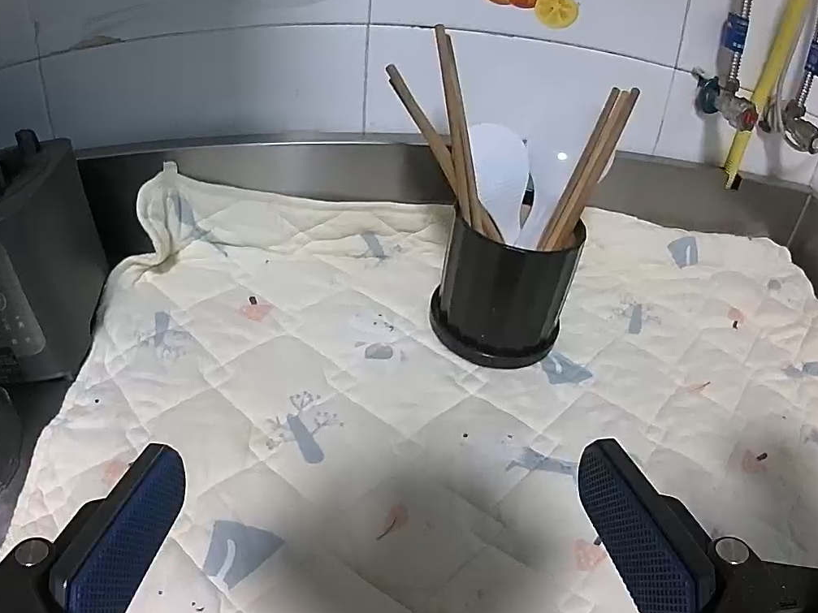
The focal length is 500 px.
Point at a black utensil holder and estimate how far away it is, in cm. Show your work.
Position in the image: (497, 304)
Endpoints: (443, 269), (563, 303)
Size in pixels = √((563 − 443)² + (303 − 269)²) = 125 px
Actual size ≈ 9.7 cm
Distance = focal length × actual size ÷ size in pixels = 500 × 9.7 ÷ 125 = 38.8 cm
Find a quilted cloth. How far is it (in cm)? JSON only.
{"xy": [384, 593], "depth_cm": 25.0}
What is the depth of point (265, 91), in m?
0.43
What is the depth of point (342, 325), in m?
0.42
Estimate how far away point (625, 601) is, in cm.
23.9
